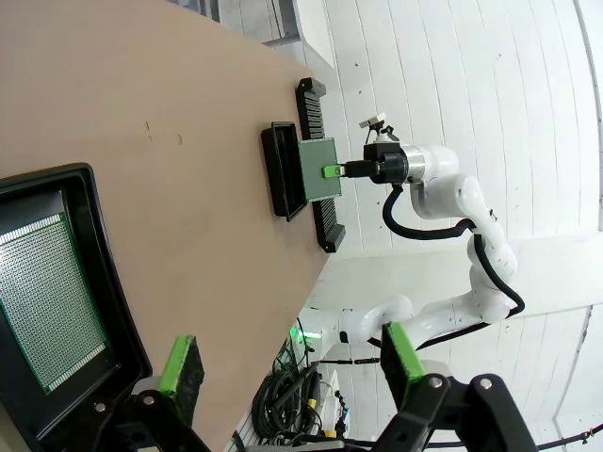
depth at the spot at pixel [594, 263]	166cm.
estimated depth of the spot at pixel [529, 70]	159cm.
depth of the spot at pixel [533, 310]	188cm.
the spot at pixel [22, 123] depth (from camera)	18cm.
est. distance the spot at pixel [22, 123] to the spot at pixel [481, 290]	93cm.
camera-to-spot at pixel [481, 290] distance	78cm.
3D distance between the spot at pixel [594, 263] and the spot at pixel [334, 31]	228cm.
